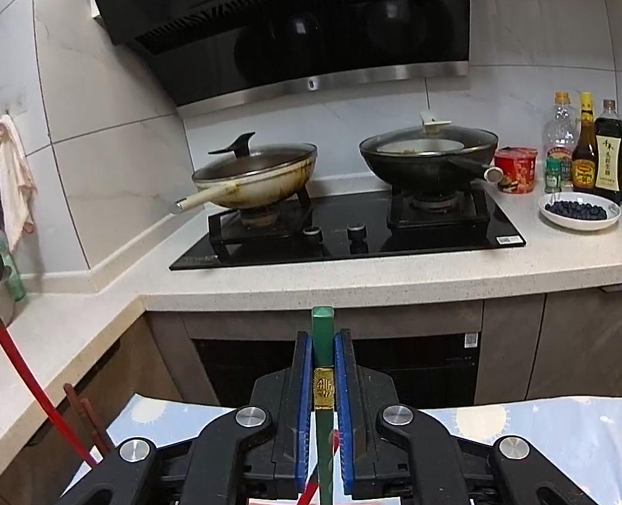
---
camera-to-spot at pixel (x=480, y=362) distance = 66cm
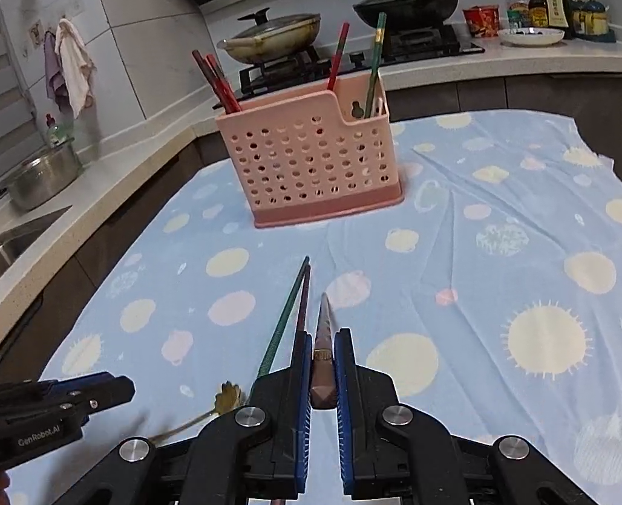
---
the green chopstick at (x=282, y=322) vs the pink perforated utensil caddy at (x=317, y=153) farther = The pink perforated utensil caddy
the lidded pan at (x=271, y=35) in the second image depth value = 94cm
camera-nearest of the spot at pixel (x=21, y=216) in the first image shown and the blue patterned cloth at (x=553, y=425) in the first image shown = The blue patterned cloth at (x=553, y=425) in the first image shown
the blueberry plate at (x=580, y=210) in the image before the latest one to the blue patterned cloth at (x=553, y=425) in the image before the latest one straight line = 54cm
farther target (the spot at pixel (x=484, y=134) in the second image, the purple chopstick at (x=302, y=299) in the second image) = The spot at pixel (x=484, y=134) in the second image
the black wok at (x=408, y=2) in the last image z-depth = 80cm
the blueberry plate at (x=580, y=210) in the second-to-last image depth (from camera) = 66cm
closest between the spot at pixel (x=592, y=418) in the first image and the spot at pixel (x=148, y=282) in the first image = The spot at pixel (x=592, y=418) in the first image
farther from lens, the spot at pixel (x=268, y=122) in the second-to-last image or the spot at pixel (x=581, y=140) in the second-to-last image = The spot at pixel (x=268, y=122) in the second-to-last image
